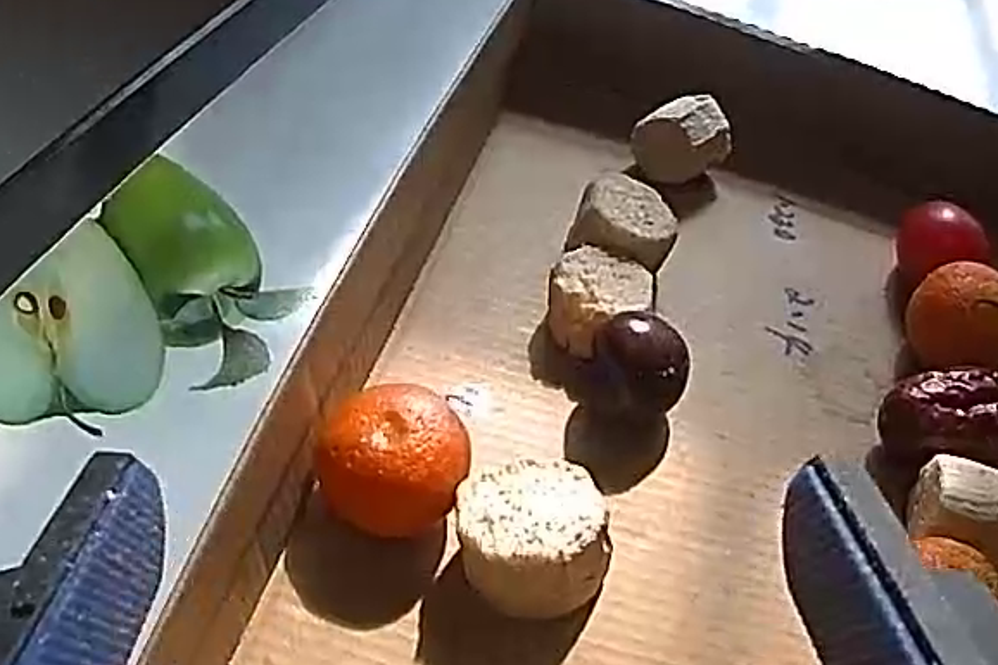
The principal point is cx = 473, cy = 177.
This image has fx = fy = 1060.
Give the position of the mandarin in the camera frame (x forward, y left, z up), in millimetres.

210, 17, -56

